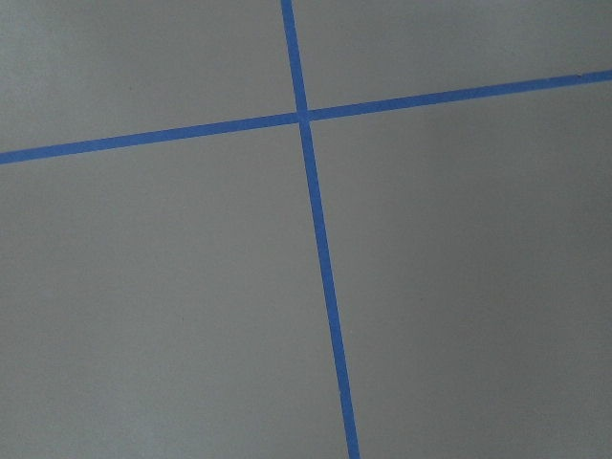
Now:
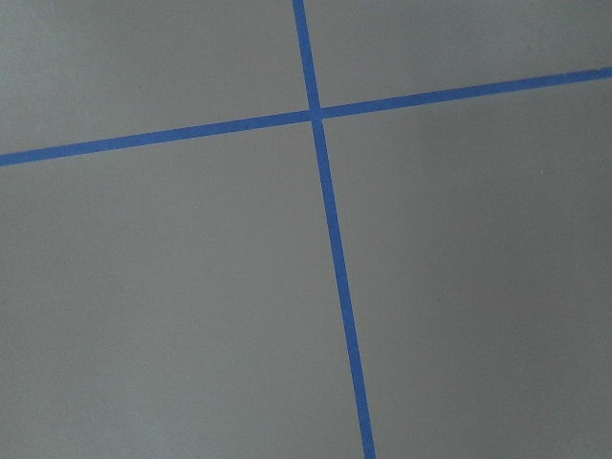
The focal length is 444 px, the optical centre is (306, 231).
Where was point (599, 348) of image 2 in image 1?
[578, 347]
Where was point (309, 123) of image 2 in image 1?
[296, 125]
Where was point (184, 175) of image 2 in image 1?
[173, 175]
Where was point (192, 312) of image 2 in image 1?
[181, 309]
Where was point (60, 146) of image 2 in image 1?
[52, 146]
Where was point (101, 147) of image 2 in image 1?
[92, 147]
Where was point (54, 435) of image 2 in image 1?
[45, 429]
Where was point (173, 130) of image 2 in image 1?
[163, 131]
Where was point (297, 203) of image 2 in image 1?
[285, 203]
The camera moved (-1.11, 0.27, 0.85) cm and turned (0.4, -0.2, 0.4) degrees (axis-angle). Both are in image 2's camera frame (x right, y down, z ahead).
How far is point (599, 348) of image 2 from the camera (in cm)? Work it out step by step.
Same point in image 1: (578, 347)
Lens distortion: small
Without the rotation = (578, 347) rotated by (-0.4, 0.2, -0.4) degrees = (581, 349)
Shift in x = 581 − 599 = -18 px
Pixels from centre = 581 − 306 = 275 px
Depth = (focal length × move right − pixels from centre × move ahead) / shift = (444 × (-1.11) − 275 × 0.85) / (-18) = (-492.84 − 233.75) / (-18) = -726.59 / (-18) = 40.4 cm
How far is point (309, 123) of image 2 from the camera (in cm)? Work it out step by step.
Same point in image 1: (296, 125)
Lens distortion: small
Without the rotation = (296, 125) rotated by (-0.4, 0.2, -0.4) degrees = (297, 128)
Shift in x = 297 − 309 = -12 px
Pixels from centre = 297 − 306 = -9 px
Depth = (focal length × move right − pixels from centre × move ahead) / shift = (444 × (-1.11) − (-9) × 0.85) / (-12) = (-492.84 − (-7.65)) / (-12) = -485.19 / (-12) = 40.4 cm
